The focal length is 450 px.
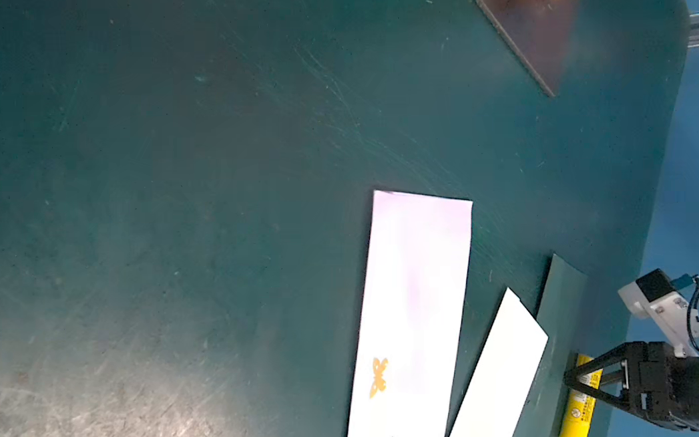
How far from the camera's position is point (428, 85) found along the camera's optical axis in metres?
0.289

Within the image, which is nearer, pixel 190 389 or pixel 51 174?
pixel 51 174

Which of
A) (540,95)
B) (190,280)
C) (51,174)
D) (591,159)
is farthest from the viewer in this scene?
(591,159)

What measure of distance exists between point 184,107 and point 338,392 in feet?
0.578

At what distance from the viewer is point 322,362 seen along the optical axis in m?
0.253

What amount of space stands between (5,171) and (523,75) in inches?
13.99

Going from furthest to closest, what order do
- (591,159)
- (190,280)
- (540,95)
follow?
(591,159) > (540,95) > (190,280)

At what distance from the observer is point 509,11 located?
0.341 m

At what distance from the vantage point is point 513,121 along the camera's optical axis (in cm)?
37.1

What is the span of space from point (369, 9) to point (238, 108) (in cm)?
9.7

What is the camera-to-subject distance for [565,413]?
54.7cm

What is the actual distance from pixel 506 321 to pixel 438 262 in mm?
126

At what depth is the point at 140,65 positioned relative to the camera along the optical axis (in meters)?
0.162

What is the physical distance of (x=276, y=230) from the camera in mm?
218

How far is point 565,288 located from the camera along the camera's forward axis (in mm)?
495

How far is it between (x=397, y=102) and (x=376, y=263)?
0.296 ft

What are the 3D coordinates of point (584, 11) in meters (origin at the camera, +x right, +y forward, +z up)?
(0.208, 0.436, 0.175)

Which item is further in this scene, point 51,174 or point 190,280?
point 190,280

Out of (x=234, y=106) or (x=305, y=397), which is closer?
(x=234, y=106)

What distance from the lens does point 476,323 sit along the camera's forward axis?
1.227ft

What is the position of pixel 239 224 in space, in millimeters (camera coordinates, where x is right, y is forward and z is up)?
(-52, 202, -3)

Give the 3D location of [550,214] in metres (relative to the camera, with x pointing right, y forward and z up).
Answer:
(0.184, 0.447, 0.003)

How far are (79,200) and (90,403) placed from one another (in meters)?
0.075
